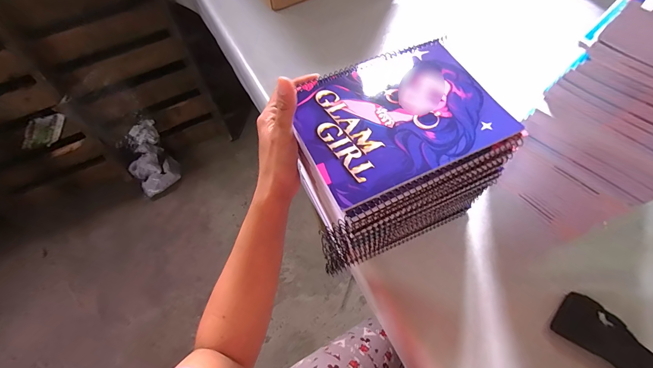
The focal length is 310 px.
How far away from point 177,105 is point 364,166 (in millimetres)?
1309

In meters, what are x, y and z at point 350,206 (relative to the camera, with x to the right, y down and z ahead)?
(0.020, 0.019, 0.261)

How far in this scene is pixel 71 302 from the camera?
113.2 cm

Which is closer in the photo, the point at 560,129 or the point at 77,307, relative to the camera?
the point at 560,129

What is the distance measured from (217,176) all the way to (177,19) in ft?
2.03

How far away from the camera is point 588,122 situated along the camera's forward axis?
0.31 meters

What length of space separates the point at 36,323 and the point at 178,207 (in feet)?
1.96

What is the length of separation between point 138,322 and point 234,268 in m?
1.12

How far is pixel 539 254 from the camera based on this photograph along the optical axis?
1.392 feet

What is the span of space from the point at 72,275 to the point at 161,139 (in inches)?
24.35

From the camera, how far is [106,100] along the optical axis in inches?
47.11

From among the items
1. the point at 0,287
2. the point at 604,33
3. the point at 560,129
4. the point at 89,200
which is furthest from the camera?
the point at 89,200

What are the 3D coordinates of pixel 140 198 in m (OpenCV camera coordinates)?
(-0.790, 0.063, 1.318)

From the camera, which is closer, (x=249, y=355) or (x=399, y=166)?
(x=399, y=166)

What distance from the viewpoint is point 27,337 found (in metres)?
1.07

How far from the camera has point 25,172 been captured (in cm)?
120.4

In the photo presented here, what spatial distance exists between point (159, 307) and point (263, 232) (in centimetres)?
113.1

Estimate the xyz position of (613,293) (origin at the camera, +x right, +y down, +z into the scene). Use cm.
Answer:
(35.5, 13.5, 38.4)

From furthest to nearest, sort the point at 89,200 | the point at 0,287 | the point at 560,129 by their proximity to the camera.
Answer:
1. the point at 89,200
2. the point at 0,287
3. the point at 560,129

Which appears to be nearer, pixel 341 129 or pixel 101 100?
pixel 341 129

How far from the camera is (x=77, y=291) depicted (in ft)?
3.77

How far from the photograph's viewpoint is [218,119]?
4.763 feet

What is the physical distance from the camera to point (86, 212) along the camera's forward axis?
1282mm
